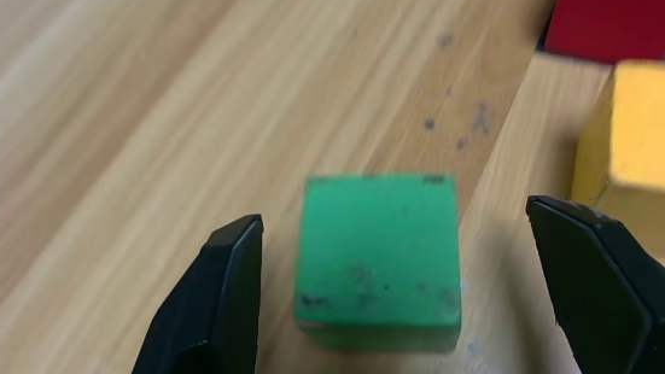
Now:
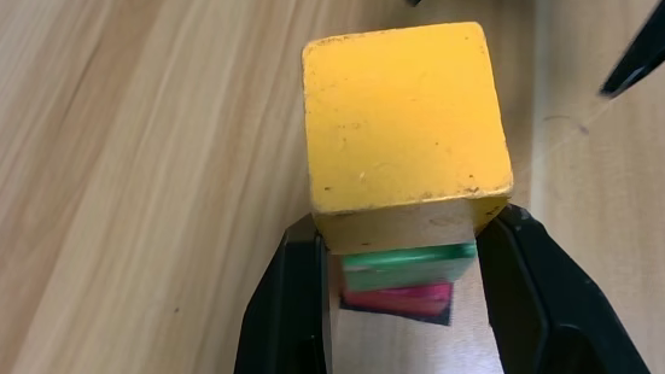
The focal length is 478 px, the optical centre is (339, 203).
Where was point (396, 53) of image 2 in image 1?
moved
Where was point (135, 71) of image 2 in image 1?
out of view
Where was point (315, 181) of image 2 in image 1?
moved
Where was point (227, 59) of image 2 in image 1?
out of view
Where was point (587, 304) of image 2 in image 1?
on the gripper
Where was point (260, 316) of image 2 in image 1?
on the gripper
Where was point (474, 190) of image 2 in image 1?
moved
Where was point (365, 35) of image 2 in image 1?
moved
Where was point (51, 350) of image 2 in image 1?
[246, 62]
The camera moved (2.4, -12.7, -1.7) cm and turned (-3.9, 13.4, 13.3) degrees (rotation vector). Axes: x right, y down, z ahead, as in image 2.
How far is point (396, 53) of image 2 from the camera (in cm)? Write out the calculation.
Match in image 1: it moved, so can't triangulate
Estimated depth ≈ 10.6 cm
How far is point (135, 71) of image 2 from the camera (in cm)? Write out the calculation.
Match in image 1: out of view, so can't triangulate
Estimated depth ≈ 27.0 cm
